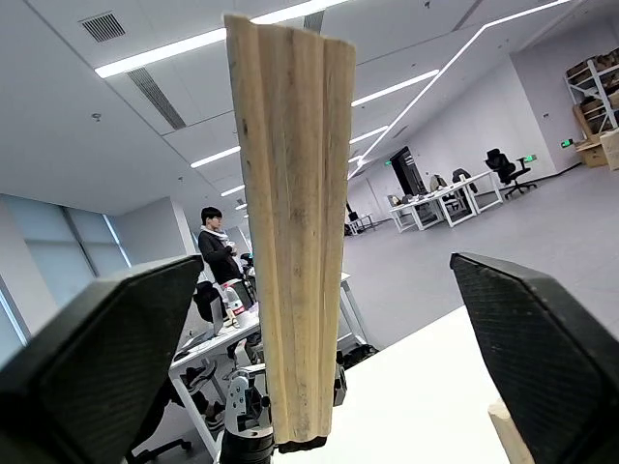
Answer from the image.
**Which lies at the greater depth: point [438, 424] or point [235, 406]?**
Point [438, 424].

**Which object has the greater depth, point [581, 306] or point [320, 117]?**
Point [320, 117].

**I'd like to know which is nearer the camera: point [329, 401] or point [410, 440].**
Point [329, 401].

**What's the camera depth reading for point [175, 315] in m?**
Approx. 0.082 m.

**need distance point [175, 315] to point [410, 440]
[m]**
Approx. 0.576 m.

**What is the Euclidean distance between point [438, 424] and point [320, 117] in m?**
Approx. 0.582 m.

